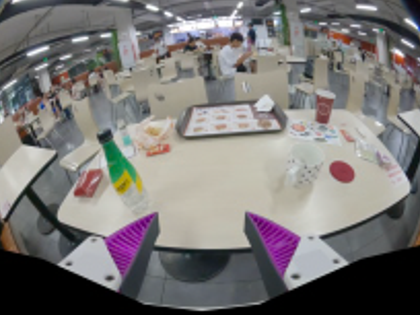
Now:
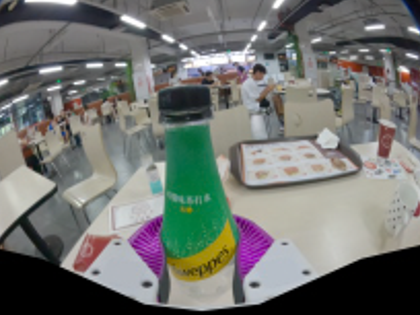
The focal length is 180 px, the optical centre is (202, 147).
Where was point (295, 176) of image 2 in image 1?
[222, 130]
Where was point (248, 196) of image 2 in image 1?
[184, 144]
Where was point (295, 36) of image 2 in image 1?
[282, 5]
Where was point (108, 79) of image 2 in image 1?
[93, 50]
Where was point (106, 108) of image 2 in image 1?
[92, 78]
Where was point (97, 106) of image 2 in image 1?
[84, 77]
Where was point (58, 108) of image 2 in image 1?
[46, 84]
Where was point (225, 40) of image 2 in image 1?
[211, 6]
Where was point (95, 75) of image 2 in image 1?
[81, 47]
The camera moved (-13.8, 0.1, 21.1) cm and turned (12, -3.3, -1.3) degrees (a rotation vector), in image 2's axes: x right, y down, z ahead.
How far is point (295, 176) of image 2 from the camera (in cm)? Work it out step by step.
In image 1: (222, 130)
Lens distortion: too large to triangulate
Estimated depth ≈ 42.5 cm
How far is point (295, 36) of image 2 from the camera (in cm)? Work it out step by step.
In image 1: (282, 5)
Lens distortion: too large to triangulate
Estimated depth ≈ 516.4 cm
